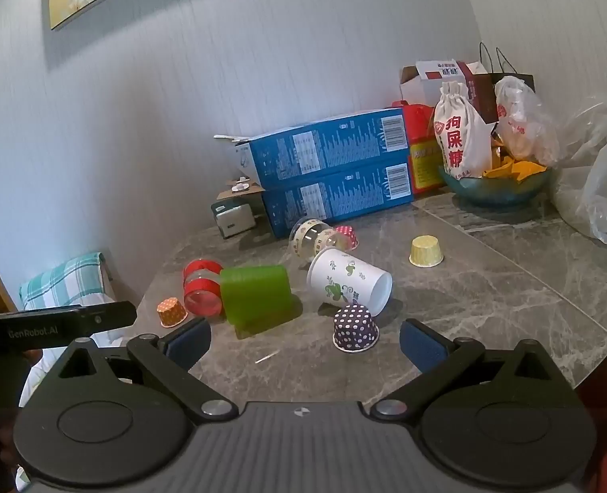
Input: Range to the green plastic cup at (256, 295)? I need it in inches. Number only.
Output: 13.3
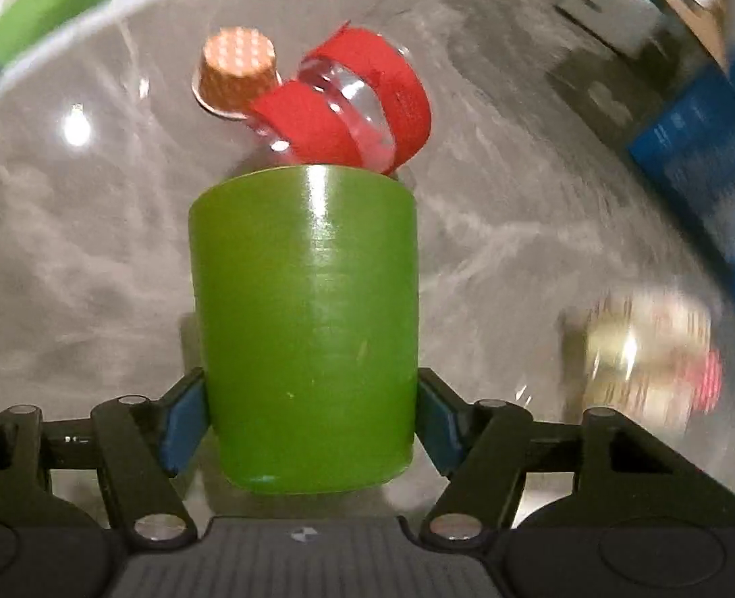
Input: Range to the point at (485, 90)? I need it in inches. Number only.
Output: 11.9
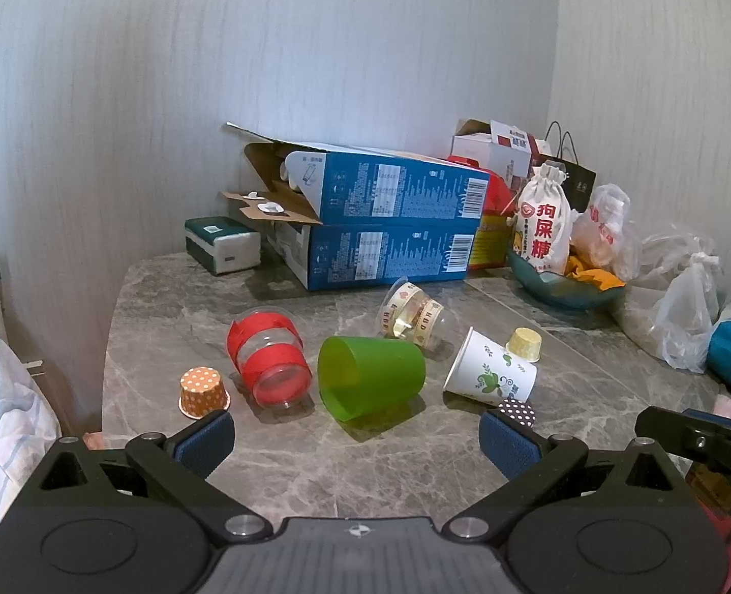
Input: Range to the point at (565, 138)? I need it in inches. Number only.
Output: 36.9
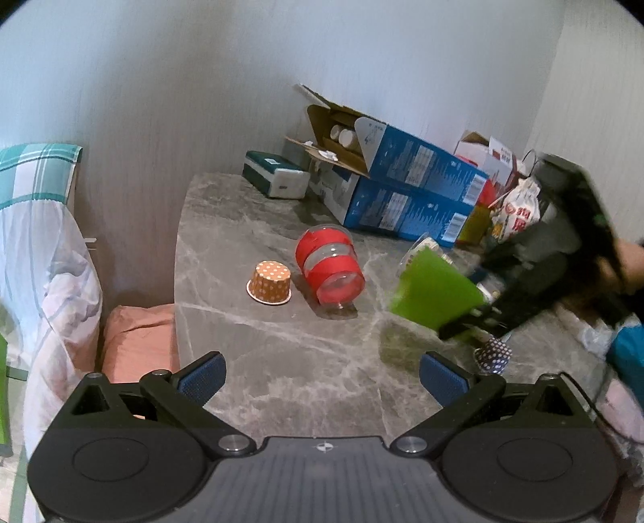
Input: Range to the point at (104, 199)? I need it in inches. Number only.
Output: 20.7
